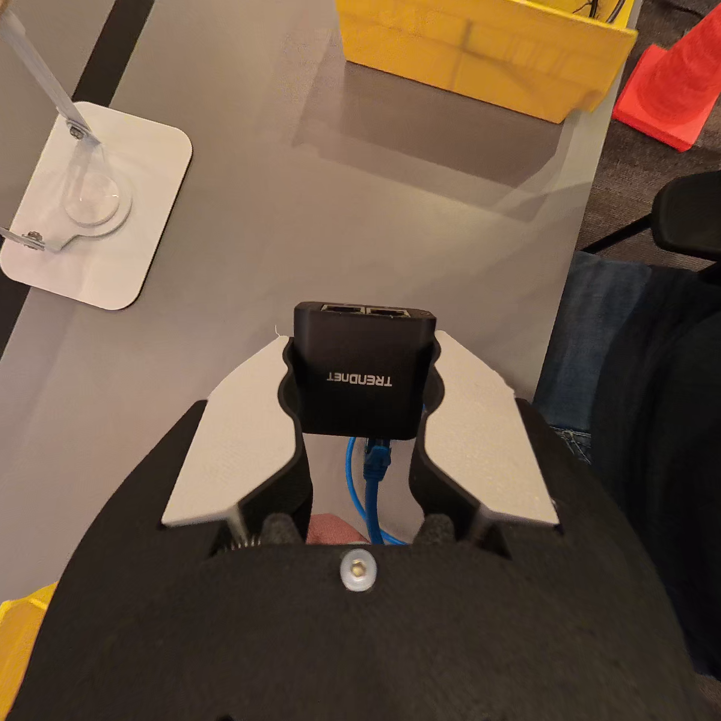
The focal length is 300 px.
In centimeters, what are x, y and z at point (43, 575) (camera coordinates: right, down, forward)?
(-33.3, 22.6, 31.8)

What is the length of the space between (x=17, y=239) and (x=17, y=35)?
0.166m

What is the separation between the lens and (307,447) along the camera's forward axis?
0.325m

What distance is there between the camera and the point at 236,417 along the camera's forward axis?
8.3 cm

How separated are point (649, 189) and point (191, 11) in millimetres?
1426

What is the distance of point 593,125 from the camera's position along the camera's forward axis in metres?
0.350

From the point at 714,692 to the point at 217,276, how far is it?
5.734 feet

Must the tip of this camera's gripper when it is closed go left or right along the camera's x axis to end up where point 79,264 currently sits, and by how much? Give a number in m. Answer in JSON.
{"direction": "left", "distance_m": 0.318}

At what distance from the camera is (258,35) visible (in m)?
0.368

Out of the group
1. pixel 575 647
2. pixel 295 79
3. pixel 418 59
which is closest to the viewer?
pixel 575 647

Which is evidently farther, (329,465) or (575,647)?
(329,465)

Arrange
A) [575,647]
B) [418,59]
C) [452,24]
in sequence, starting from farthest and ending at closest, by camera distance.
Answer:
[418,59] → [452,24] → [575,647]

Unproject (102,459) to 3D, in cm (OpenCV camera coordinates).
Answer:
(-28.0, 10.7, 32.8)

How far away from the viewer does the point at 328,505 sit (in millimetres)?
320

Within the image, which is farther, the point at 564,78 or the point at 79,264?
the point at 79,264

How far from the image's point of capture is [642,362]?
0.311 metres

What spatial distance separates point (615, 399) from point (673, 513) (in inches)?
4.14

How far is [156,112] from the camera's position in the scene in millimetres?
361

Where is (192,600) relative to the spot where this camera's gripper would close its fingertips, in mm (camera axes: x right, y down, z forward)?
(-26, 47, -97)

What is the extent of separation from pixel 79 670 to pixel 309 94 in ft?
1.578

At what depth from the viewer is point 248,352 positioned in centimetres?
33.6

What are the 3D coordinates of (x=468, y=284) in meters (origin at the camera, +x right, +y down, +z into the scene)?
(0.120, -0.084, 0.338)

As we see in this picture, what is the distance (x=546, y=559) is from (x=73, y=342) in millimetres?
459

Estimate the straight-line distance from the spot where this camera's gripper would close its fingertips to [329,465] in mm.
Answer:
221

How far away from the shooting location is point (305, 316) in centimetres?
11.2

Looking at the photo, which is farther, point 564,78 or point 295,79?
point 295,79

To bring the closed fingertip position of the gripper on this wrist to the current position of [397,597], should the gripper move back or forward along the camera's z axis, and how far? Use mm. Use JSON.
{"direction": "back", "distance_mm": 97}
